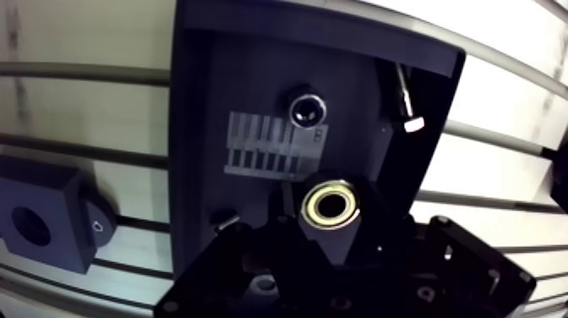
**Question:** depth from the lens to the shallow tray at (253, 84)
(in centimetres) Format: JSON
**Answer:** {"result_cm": 15.2}

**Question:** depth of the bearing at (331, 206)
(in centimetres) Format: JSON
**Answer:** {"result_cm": 17.8}

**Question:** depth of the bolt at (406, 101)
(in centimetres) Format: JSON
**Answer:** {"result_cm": 14.5}

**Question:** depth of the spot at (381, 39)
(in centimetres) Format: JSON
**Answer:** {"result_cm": 12.0}

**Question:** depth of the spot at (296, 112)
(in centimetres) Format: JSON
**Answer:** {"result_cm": 15.0}

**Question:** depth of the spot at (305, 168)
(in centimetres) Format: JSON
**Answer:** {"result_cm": 17.6}

